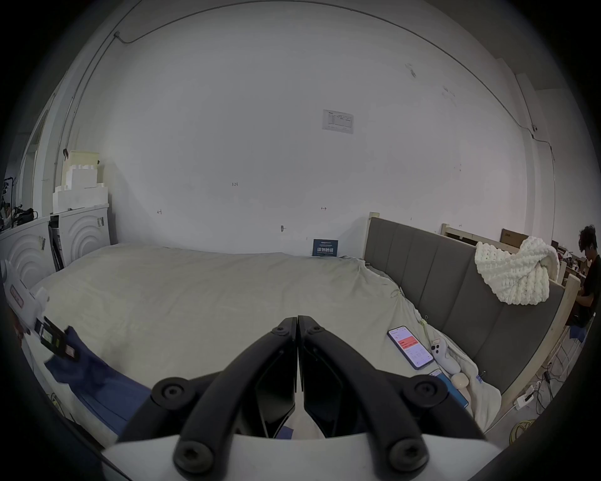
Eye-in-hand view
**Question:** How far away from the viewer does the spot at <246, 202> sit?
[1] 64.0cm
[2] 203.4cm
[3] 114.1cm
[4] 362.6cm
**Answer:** 3

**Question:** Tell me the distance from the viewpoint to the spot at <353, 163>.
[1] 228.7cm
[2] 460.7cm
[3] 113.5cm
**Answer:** 3

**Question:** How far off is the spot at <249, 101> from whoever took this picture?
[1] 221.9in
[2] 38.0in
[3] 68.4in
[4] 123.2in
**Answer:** 2

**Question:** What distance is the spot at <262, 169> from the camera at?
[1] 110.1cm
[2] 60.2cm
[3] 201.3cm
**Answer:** 1

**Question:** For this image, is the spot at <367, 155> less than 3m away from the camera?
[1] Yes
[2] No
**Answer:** 1

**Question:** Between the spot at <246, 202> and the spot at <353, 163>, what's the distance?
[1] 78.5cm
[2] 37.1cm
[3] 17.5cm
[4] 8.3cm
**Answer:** 1

